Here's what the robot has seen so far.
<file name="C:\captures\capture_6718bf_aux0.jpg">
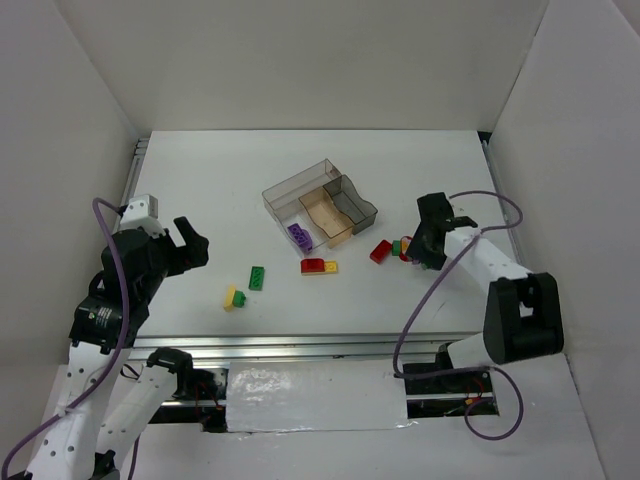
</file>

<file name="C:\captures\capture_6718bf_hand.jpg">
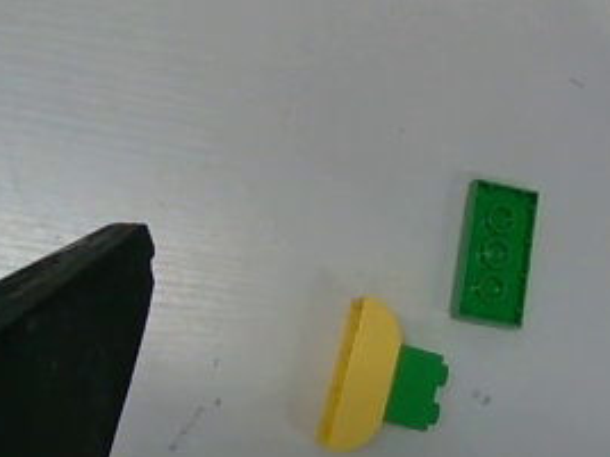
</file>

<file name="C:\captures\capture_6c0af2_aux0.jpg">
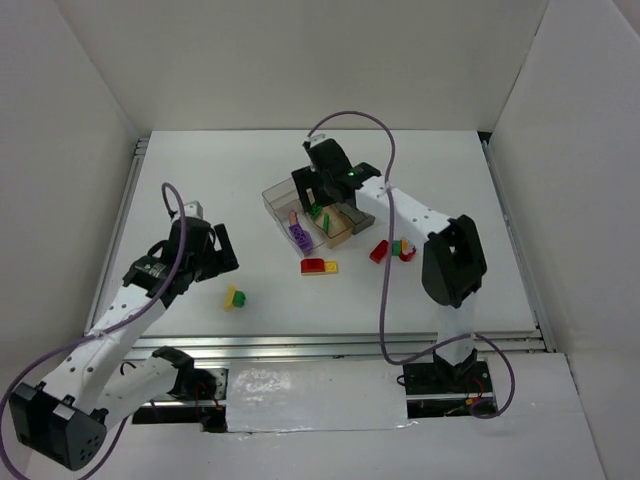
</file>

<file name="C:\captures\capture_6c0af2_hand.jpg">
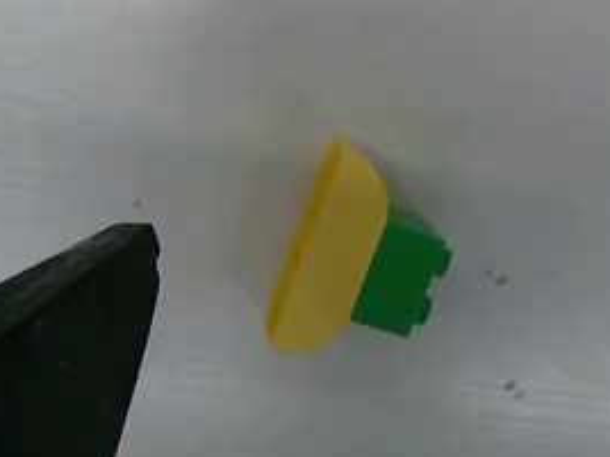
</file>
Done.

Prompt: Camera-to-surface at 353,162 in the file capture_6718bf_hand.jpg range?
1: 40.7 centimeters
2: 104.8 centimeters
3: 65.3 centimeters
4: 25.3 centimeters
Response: 1

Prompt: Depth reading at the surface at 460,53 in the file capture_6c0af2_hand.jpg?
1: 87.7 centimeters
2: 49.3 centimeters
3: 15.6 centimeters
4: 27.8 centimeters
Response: 4

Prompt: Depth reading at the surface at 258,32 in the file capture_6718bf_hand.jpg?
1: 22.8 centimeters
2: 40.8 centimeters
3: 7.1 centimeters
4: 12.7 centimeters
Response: 2

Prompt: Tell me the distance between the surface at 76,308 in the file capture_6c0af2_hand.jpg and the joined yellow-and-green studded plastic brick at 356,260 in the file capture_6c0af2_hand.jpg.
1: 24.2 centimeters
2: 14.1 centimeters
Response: 2

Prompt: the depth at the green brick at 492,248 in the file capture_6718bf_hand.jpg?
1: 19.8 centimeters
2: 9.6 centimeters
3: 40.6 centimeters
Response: 3

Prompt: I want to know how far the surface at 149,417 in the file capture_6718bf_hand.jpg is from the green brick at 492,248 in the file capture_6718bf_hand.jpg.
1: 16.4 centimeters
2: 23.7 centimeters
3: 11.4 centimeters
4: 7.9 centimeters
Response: 1

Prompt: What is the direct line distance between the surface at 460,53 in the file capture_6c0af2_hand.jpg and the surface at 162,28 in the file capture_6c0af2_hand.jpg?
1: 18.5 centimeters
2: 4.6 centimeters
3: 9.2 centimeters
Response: 3

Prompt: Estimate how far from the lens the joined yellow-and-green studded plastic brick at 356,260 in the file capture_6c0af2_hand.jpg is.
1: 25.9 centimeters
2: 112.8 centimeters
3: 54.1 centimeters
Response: 1

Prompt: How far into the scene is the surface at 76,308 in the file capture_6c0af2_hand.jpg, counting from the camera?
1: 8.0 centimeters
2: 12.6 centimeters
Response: 2

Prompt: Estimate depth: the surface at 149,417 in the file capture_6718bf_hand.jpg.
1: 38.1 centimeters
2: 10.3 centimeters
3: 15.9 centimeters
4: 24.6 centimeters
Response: 1

